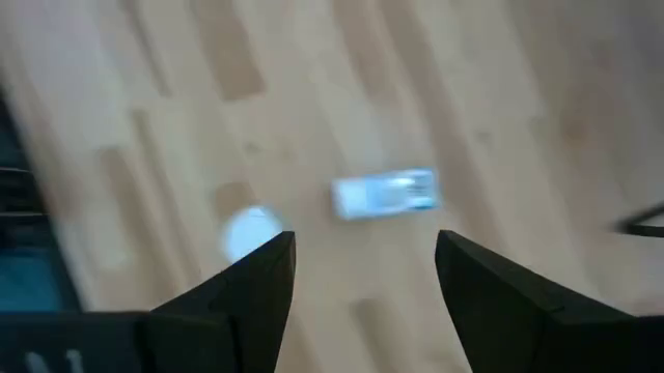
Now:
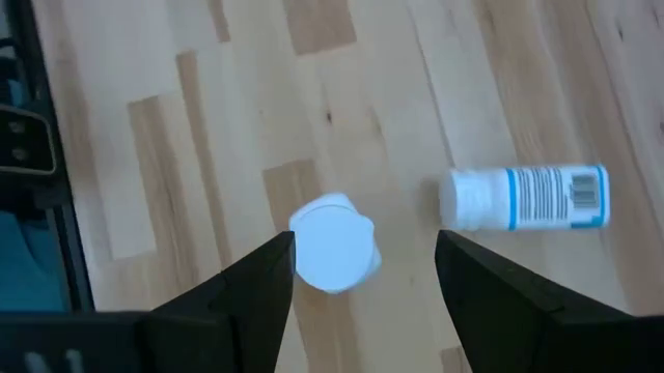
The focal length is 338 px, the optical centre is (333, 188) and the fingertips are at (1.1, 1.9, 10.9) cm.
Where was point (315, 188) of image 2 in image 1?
[247, 201]
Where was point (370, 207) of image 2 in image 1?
[288, 210]
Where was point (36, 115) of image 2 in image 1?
[25, 170]
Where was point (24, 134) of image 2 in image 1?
[20, 186]
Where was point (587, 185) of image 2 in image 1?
[422, 182]
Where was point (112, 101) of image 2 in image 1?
[82, 148]
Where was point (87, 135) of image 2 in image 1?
[66, 177]
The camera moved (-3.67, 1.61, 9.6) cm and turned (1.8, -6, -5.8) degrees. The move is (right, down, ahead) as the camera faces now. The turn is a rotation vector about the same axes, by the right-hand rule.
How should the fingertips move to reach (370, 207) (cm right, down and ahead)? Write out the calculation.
In image 1: (288, 210)
Lens distortion: small
Corrected for the turn = (288, 210) rotated by (-1.8, 6, 5.8) degrees = (321, 218)
Parallax in x = 321 - 370 = -49 px
Pixels from centre = 321 - 333 = -12 px
Depth = (focal length * move right - pixels from centre * move ahead) / parallax = (338 * (-3.67) - (-12) * 9.6) / (-49) = (-1240.46 - (-115.2)) / (-49) = -1125.26 / (-49) = 23.0 cm
Right of the camera = (x - centre x) * depth / focal length = (370 - 333) * 23.0 / 338 = 2.5 cm
Down from the camera = (y - centre y) * depth / focal length = (207 - 188) * 23.0 / 338 = 1.3 cm
From the fingertips = (right, down, depth) - fingertips = (2.5, 1.3, 23.0) - (1.1, 1.9, 10.9) = (1.4, -0.6, 12.1) cm
Between the fingers? no
